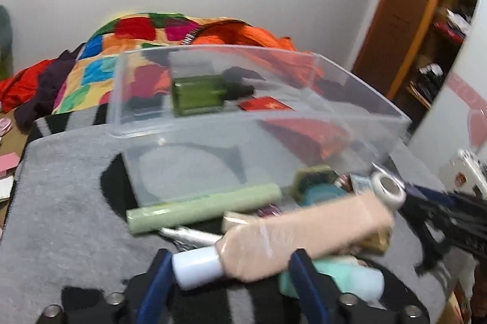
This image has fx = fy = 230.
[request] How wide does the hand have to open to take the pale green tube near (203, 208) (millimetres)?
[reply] 17 millimetres
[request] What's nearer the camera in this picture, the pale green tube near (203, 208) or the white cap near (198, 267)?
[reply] the white cap
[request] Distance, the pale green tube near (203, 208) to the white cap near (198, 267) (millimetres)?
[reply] 47 millimetres
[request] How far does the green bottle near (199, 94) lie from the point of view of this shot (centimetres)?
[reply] 21.9 centimetres
